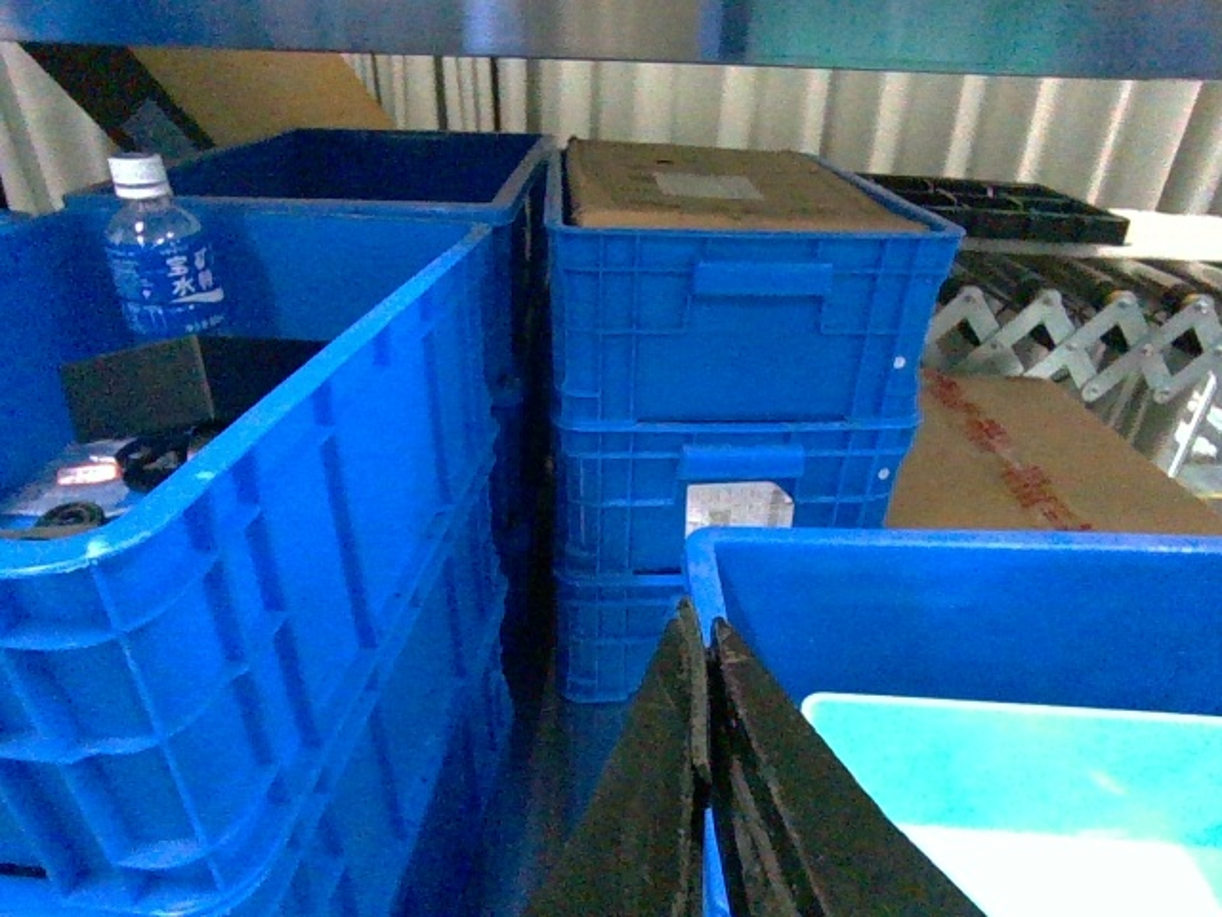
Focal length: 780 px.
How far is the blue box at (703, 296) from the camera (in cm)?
61.2
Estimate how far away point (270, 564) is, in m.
0.280
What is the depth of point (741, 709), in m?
0.079
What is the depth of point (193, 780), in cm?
25.3
